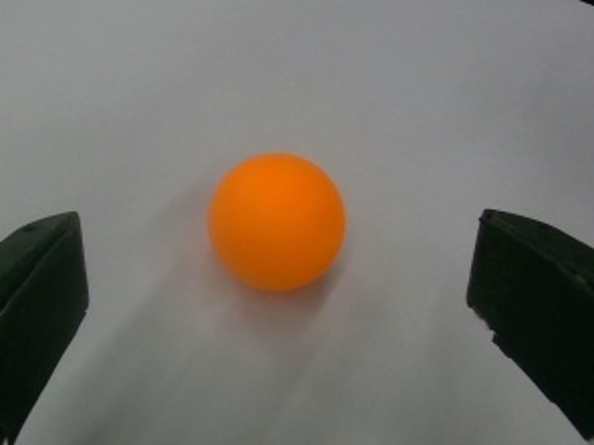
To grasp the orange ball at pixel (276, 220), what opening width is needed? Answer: 3.8 cm
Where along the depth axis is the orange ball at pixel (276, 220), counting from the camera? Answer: 11.3 cm
